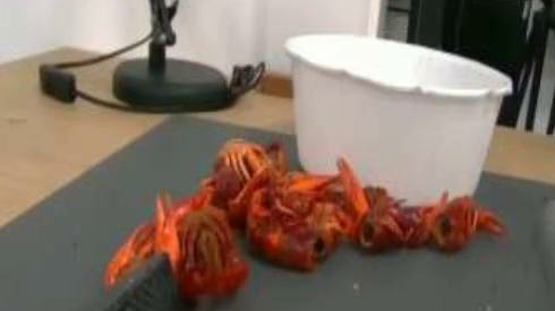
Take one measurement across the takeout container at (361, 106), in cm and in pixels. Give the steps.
Actual size ~ 18.3 cm
Endpoints: (293, 85), (488, 145)
Size in pixels = sqrt((488 - 293)**2 + (145 - 85)**2) = 204 px
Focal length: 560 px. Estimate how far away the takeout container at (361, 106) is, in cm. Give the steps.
Depth = focal length * actual size / size in pixels = 560 * 18.3 / 204 = 50.2 cm
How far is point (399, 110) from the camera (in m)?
0.457
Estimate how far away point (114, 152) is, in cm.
52.8
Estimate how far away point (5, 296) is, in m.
0.315
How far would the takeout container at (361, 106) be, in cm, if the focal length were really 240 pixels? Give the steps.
Depth = focal length * actual size / size in pixels = 240 * 18.3 / 204 = 21.5 cm
